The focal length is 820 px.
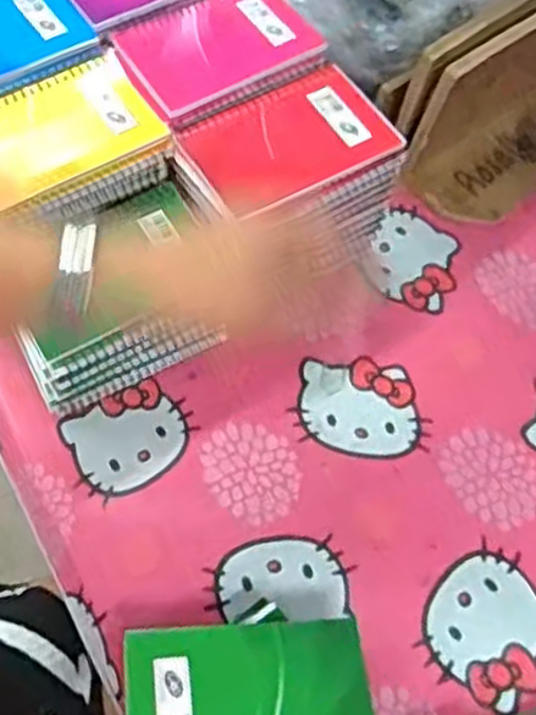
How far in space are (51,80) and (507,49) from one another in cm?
32.0

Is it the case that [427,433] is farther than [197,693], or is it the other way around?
[427,433]

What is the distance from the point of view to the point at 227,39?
566 millimetres

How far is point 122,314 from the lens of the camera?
0.498 metres

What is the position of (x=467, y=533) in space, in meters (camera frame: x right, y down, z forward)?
(0.122, 0.108, 0.563)

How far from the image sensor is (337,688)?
0.486 m

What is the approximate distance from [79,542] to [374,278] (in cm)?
28.6

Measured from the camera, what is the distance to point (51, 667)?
22.61 inches

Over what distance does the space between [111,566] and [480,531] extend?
236mm

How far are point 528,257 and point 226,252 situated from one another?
26.4 cm

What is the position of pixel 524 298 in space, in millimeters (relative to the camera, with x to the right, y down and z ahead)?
(186, -47, 642)

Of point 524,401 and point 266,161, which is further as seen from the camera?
point 524,401

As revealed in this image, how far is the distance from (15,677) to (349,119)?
43.1 cm

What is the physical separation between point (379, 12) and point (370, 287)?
20.1cm

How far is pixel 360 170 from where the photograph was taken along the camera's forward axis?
540 mm

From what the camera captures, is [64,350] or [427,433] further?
[427,433]

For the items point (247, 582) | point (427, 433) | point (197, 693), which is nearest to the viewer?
point (197, 693)

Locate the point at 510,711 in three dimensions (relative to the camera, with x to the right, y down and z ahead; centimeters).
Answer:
(13.4, 19.8, 52.1)

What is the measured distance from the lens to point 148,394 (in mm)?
569

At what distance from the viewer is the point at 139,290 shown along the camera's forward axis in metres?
0.499

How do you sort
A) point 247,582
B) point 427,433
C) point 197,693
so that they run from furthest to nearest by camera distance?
point 427,433
point 247,582
point 197,693

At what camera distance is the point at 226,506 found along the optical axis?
1.790ft

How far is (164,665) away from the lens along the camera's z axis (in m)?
0.470
